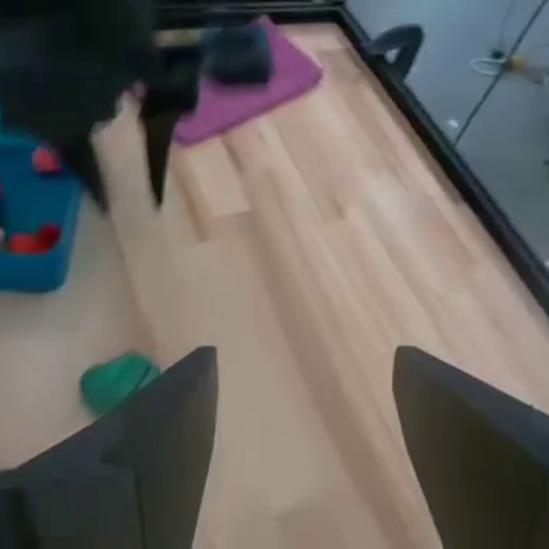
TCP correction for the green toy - left by 112 millimeters / down by 135 millimeters
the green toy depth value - 345 millimeters
